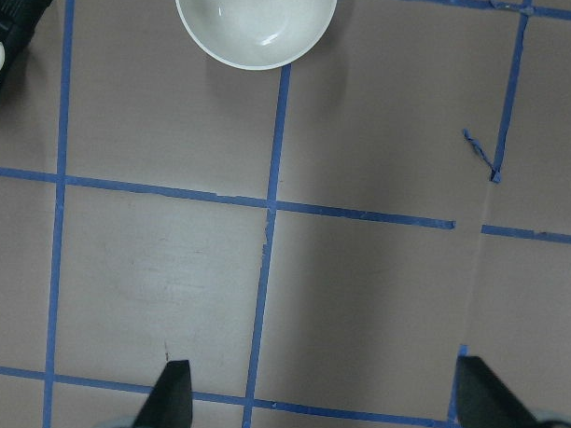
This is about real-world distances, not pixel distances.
(1) How distant is point (218, 227) from point (551, 13)? Round it.
Solution: The distance of point (551, 13) from point (218, 227) is about 17 in.
(2) What distance is point (218, 227) from the camera at? Round it.
Solution: The distance between the lens and point (218, 227) is 19 in.
(3) How far back from the lens is point (275, 236)? Round it.
Solution: The z-distance from the camera to point (275, 236) is 19 in.
(4) Report the depth value at point (101, 371). Round it.
Solution: From the lens, point (101, 371) is about 20 in away.
(5) Point (275, 236) and point (438, 347): distance? Round it.
Solution: Measured point to point, point (275, 236) and point (438, 347) are 9 in apart.
